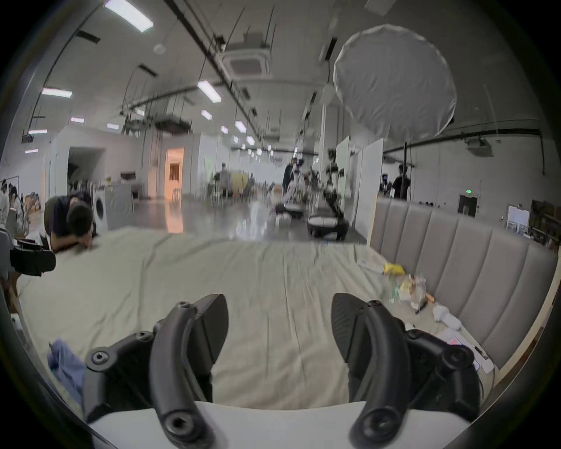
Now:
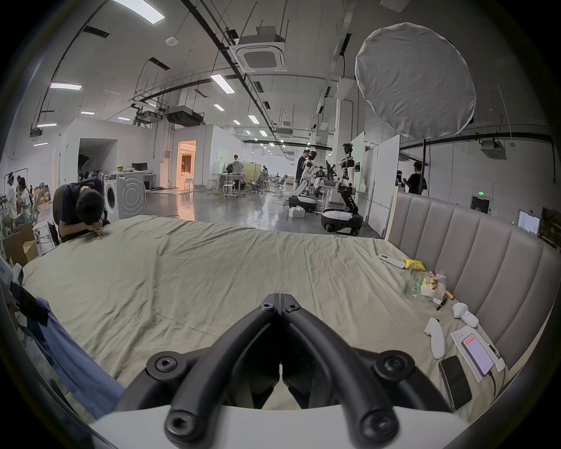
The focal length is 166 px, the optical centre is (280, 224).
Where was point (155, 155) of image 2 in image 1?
[143, 164]
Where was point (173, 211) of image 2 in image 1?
[162, 221]
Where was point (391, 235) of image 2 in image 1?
[372, 240]
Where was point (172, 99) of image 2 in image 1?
[160, 107]
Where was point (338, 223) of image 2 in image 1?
[324, 229]
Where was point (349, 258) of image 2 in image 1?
[327, 265]
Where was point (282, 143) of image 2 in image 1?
[270, 150]
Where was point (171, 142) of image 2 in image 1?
[159, 150]
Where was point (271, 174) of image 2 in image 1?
[259, 182]
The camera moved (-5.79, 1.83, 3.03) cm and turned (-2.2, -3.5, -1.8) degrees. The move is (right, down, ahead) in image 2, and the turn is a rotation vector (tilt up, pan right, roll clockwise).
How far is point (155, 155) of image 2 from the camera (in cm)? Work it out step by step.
Same point in image 1: (143, 164)
Lens distortion: too large to triangulate
Depth by eye ≈ 555.5 cm
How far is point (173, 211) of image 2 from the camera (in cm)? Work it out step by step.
Same point in image 1: (162, 221)
Lens distortion: too large to triangulate
Depth by eye ≈ 333.0 cm
